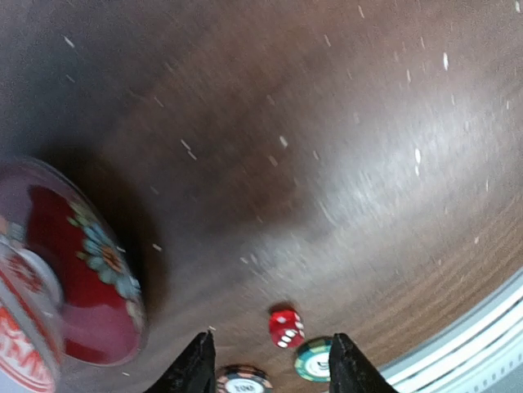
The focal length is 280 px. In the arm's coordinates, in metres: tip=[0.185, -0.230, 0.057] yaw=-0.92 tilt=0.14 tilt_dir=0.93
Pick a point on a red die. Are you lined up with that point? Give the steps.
Red die: pixel (286, 327)
Where the gripper would land: (275, 277)
Gap right in the image ~ 0.006 m
Gap up in the image ~ -0.025 m
Image right, in the arm's axes = (cos(yaw), sin(yaw)) = (cos(-0.92), sin(-0.92)) = (0.606, -0.796)
Image up, in the arm's axes = (-sin(yaw), cos(yaw)) = (0.796, 0.606)
Move = gap right * image right + gap up * image up = 0.006 * (0.606, -0.796) + (-0.025) * (0.796, 0.606) = (-0.016, -0.020) m
New position = tip + move = (0.185, -0.230) + (-0.016, -0.020) = (0.169, -0.250) m
Length of the move = sqrt((-0.016)**2 + (-0.020)**2) = 0.026 m
Lined up (within 0.02 m)? 0.026 >= 0.02, so no
